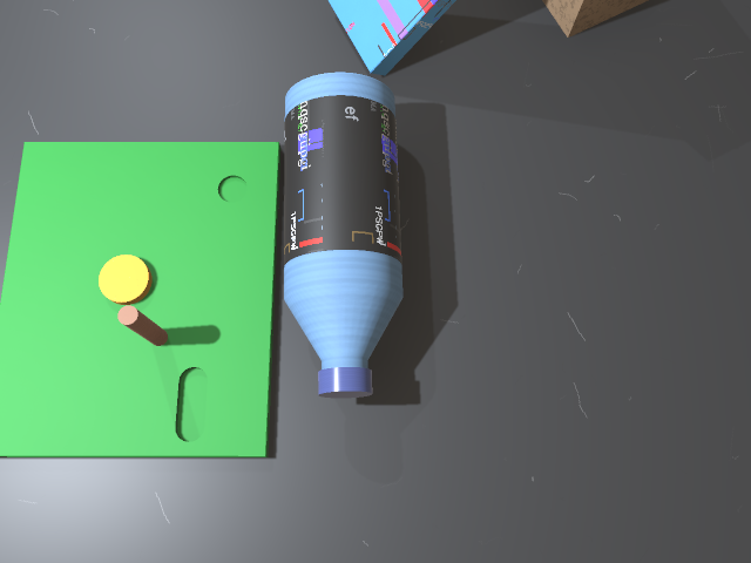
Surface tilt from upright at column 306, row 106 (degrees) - 57 deg
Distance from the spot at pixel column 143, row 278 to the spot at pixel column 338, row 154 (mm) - 143 millimeters
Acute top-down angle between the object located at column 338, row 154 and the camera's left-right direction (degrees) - 88 deg
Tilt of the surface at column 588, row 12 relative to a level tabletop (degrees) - 90 deg
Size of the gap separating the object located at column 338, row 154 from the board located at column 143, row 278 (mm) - 15 millimeters
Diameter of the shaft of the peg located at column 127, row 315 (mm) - 11 millimeters
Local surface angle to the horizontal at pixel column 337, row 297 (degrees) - 31 deg
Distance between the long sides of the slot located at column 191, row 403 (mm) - 17 millimeters
